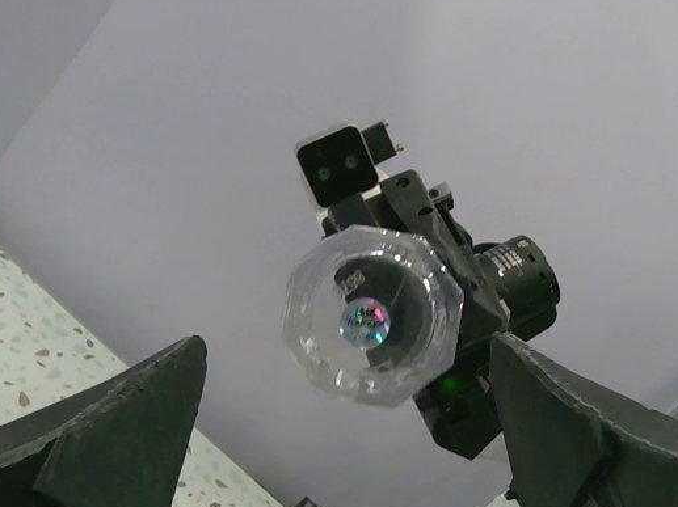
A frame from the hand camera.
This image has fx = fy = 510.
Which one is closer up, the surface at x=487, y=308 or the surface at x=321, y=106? surface at x=487, y=308
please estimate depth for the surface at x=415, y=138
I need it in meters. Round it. 0.73
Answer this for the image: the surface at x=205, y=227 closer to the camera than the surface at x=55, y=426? nope
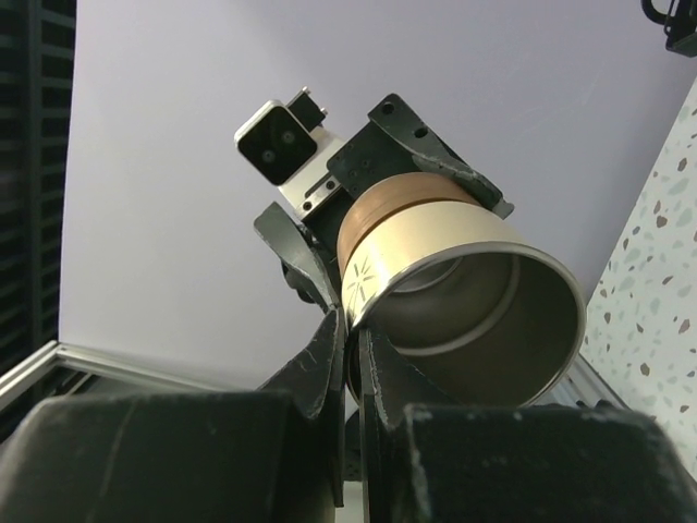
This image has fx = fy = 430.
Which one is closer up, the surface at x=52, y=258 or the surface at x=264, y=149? surface at x=264, y=149
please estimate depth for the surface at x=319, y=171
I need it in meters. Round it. 0.27
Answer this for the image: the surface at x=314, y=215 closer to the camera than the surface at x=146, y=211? yep
